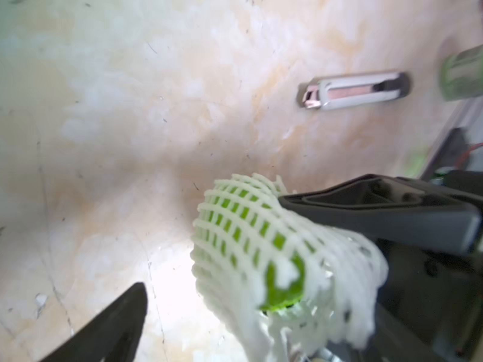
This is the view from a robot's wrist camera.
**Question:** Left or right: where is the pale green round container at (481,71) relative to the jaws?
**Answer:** right

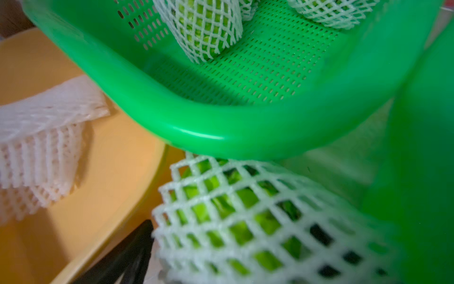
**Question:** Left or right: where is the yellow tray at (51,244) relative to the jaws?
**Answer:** left

